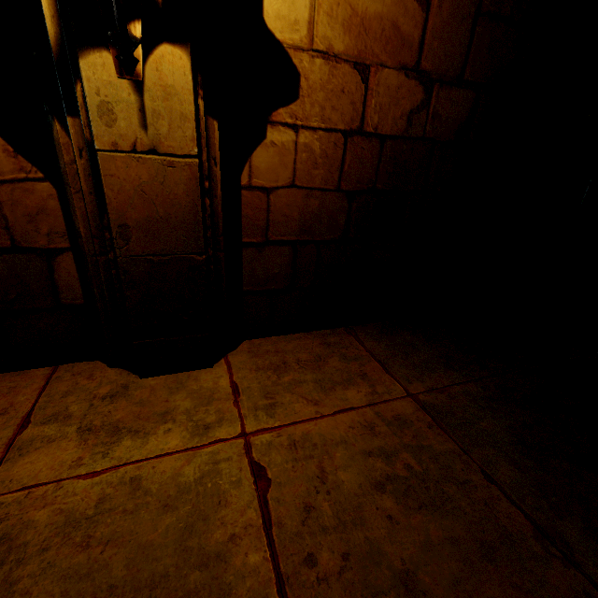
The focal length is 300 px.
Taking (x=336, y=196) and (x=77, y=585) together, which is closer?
(x=77, y=585)

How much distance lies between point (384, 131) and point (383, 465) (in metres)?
2.13

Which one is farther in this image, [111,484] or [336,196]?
[336,196]

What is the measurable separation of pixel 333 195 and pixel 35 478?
89.3 inches

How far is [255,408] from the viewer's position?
1777 millimetres

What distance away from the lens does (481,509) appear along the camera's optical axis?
52.1 inches

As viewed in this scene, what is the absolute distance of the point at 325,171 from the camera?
82.5 inches

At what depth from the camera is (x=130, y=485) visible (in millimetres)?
1324

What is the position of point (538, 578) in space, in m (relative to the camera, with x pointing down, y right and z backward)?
(1.04, 0.89, -1.11)

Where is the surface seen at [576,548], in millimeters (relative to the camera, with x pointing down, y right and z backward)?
(1007, 1120, -1205)

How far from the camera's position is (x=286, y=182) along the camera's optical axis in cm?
204

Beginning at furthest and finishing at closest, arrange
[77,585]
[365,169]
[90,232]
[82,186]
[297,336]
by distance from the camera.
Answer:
[297,336] > [365,169] > [90,232] > [82,186] > [77,585]

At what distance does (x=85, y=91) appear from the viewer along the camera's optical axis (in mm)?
1297

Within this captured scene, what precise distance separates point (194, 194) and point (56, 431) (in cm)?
143

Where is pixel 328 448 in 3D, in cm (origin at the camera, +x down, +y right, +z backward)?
(78, 15, -156)

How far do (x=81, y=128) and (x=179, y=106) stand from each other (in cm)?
49

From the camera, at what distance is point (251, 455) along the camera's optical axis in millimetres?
1495

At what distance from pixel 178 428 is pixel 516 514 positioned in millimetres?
1650

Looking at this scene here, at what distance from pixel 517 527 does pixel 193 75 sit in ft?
8.15

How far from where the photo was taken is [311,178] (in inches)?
82.1

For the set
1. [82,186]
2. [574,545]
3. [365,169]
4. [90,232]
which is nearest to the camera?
[574,545]

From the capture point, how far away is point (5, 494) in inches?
49.4
